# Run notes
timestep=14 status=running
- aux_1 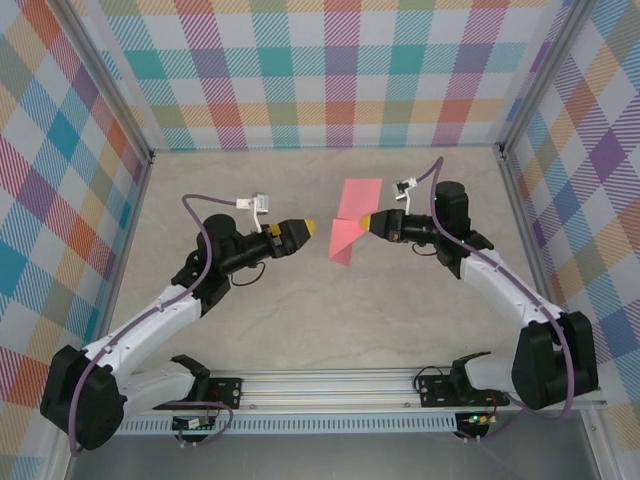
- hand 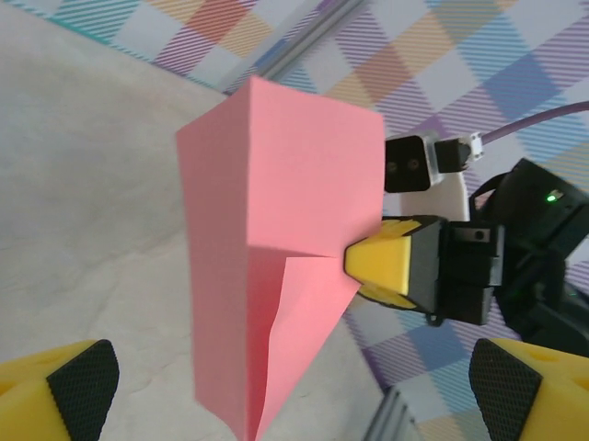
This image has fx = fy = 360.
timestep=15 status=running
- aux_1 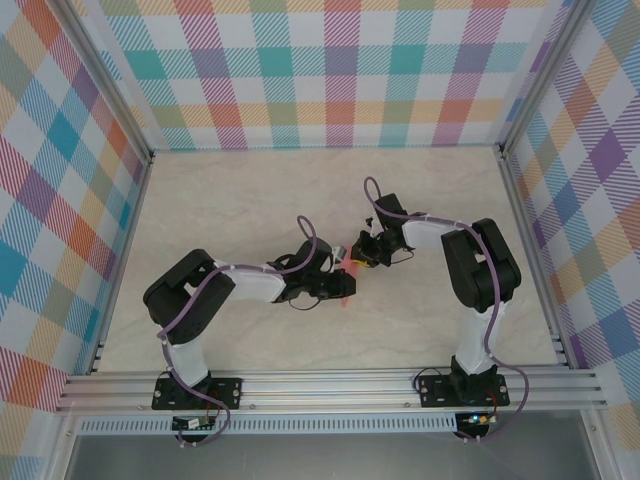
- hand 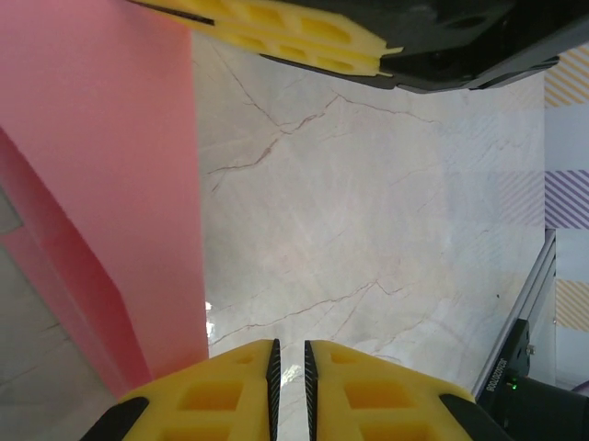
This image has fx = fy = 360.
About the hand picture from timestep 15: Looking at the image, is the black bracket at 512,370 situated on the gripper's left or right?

Right

